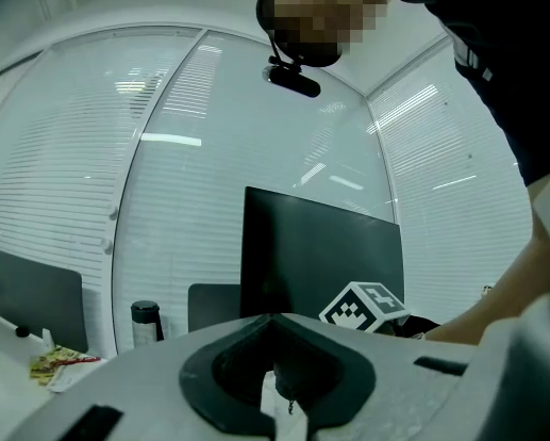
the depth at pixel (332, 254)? 381 millimetres
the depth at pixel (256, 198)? 326 millimetres
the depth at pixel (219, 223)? 473 millimetres
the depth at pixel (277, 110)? 661 millimetres
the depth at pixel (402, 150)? 891 millimetres
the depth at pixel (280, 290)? 302 millimetres
